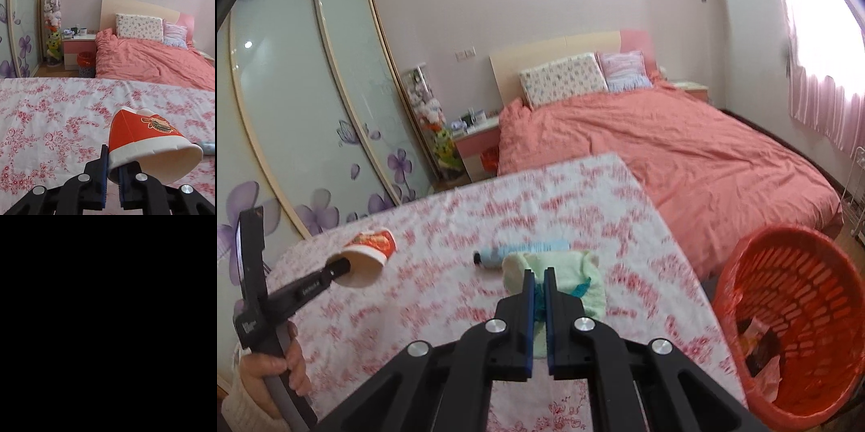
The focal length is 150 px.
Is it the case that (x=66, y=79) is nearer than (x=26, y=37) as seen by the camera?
Yes

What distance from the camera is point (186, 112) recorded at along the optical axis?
0.307 metres

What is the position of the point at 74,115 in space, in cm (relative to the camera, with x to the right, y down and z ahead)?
(-6.1, 1.6, 26.8)

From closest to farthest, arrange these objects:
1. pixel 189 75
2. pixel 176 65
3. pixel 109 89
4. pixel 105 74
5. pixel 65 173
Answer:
pixel 65 173 < pixel 109 89 < pixel 105 74 < pixel 189 75 < pixel 176 65

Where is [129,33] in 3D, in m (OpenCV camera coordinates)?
(0.272, -0.943, 1.699)

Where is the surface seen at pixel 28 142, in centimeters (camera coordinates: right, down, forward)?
(-13.0, 5.6, 21.3)

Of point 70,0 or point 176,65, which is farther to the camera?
point 70,0

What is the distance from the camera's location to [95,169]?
0.276 ft

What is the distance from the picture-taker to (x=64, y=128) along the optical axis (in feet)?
0.800

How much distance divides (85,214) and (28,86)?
31.6cm

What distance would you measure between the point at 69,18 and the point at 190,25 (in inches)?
73.58

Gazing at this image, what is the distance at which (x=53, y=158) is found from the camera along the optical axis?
19.8 cm

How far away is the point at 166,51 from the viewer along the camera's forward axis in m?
1.554

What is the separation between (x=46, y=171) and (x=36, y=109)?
0.139 metres

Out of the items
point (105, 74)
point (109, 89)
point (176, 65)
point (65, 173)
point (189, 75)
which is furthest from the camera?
point (176, 65)

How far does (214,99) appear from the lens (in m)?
0.375

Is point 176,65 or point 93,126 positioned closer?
point 93,126

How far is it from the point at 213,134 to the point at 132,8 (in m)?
2.017

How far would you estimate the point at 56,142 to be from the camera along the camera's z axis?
0.724ft

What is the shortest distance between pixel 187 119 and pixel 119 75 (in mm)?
722

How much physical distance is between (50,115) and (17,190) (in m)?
0.153

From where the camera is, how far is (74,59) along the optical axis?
1837 millimetres

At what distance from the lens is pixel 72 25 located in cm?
184.6
